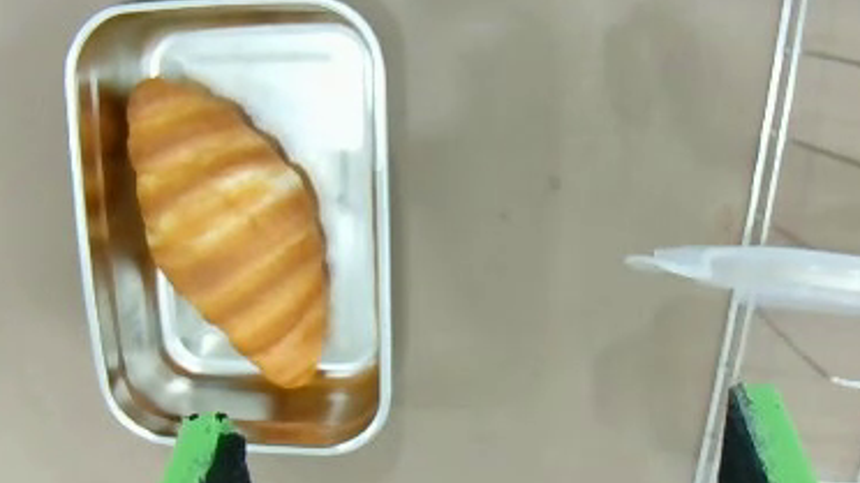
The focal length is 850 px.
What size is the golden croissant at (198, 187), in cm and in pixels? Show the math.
True size ≈ 12.4 cm
Endpoints: (128, 113), (324, 322)
Size in pixels = √((324 - 128)² + (322 - 113)²) = 287 px
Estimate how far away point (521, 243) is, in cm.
37.0
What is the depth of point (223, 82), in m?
0.36
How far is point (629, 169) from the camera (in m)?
0.36
